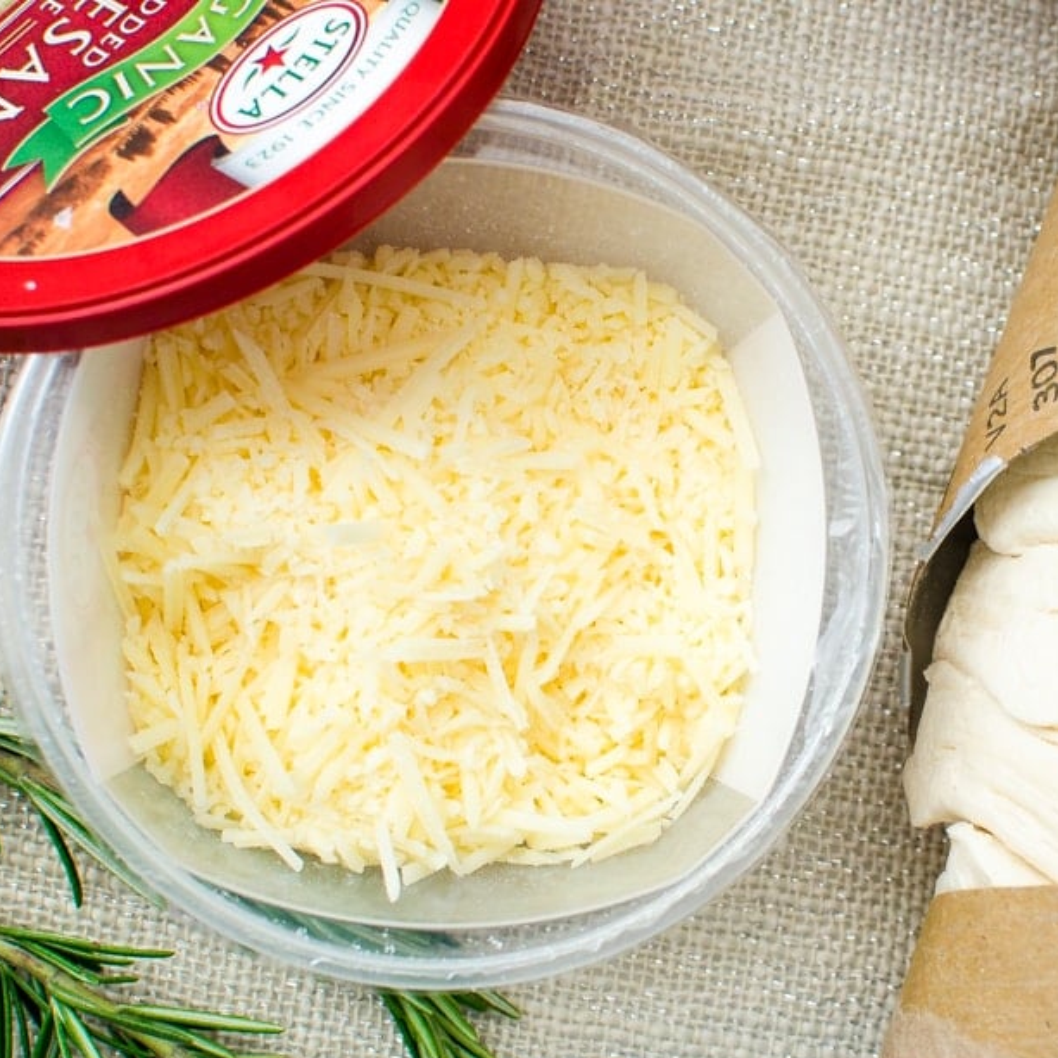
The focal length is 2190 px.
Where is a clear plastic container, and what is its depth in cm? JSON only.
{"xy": [791, 599], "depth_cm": 29.2}
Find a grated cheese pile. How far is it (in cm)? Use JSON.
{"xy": [439, 565], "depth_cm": 27.0}
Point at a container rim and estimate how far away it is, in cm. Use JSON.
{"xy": [582, 929], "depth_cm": 28.8}
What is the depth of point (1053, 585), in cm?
26.6
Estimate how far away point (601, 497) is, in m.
0.283
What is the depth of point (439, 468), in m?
0.278
